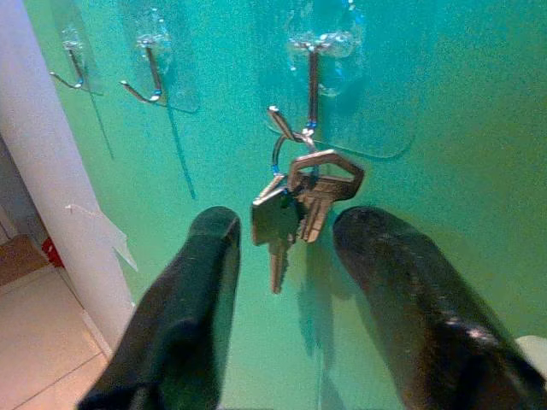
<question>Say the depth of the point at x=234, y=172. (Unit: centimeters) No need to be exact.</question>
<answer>14</answer>
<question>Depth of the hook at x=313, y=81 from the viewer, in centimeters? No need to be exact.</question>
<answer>10</answer>
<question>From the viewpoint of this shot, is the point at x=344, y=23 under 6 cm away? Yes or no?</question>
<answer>no</answer>
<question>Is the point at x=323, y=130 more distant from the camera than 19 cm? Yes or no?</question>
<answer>no</answer>
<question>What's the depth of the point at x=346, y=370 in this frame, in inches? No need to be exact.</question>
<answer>6</answer>
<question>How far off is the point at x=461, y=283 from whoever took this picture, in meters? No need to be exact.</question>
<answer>0.07</answer>
